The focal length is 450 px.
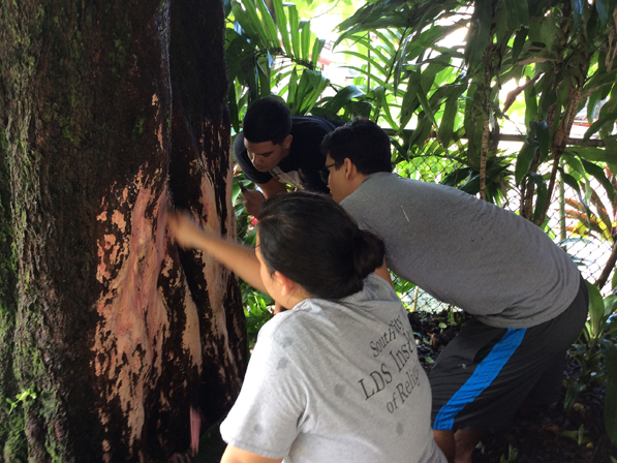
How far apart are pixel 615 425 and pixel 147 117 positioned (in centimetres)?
170

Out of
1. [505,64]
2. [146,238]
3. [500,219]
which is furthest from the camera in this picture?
[505,64]

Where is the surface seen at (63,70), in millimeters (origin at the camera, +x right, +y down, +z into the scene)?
(-495, -325, 911)

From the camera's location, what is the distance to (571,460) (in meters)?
1.59

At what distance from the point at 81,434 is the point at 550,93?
6.84 feet

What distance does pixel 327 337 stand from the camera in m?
0.80

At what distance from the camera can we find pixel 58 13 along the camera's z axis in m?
0.88

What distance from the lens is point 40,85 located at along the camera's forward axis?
91 centimetres

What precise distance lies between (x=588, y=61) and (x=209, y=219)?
1.62 m

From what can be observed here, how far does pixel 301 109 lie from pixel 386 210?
1316 mm

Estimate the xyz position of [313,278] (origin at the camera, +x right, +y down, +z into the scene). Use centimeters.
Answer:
(1, 9, 83)

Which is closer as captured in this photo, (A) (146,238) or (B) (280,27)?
(A) (146,238)

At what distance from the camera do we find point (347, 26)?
1721 millimetres

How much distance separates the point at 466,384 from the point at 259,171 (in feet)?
4.28

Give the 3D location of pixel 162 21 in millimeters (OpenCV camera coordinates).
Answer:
(-325, -470, 1007)

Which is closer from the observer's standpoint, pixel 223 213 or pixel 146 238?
pixel 146 238

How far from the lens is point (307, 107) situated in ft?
8.02

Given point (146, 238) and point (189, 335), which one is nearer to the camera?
point (146, 238)

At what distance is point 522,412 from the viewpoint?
1.80 meters

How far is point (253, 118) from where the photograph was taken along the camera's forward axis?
1877 mm

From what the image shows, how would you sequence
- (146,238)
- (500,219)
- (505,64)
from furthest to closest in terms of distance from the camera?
(505,64) > (500,219) > (146,238)

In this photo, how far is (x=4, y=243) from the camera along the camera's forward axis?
115cm

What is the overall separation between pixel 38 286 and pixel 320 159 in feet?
4.42
